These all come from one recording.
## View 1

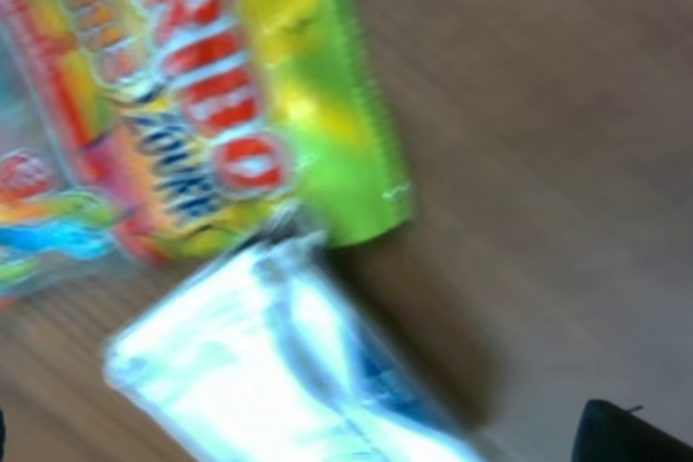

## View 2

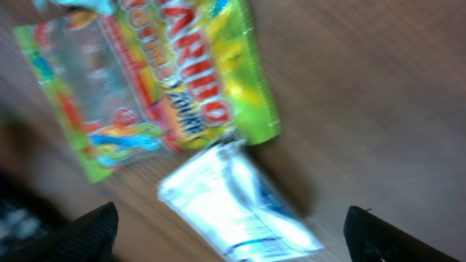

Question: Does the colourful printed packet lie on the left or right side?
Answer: left

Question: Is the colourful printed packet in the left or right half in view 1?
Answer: left

